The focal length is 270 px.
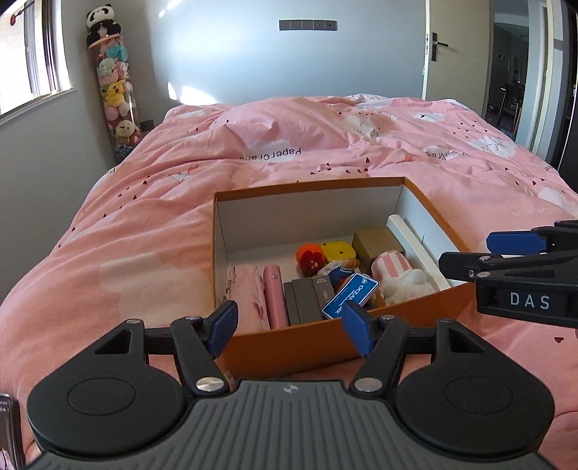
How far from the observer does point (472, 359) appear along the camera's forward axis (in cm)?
5.9

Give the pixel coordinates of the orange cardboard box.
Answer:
(289, 346)

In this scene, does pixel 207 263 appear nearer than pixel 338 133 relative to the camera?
Yes

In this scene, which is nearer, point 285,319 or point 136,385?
point 136,385

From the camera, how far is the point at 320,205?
1.158 feet

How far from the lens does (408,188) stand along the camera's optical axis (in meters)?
0.354

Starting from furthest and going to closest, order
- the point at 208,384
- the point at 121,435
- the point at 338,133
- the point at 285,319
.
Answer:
the point at 338,133 > the point at 285,319 > the point at 208,384 > the point at 121,435

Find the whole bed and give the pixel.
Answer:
(143,232)

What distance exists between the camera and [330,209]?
0.358m

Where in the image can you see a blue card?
(350,296)

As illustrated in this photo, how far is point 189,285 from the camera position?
29.3 cm

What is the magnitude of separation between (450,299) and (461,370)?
0.213 m

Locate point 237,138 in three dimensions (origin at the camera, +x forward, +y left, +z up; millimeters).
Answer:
(624, 139, 245)

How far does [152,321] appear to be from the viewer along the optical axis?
0.246 metres

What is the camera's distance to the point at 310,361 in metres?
0.235

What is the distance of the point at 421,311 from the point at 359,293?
0.065 m

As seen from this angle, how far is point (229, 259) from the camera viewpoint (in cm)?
36.1

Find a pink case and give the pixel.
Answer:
(276, 296)

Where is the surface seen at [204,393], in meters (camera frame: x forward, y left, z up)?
(0.055, 0.022, -0.039)

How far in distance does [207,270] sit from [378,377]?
289mm

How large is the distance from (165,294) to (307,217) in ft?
0.674
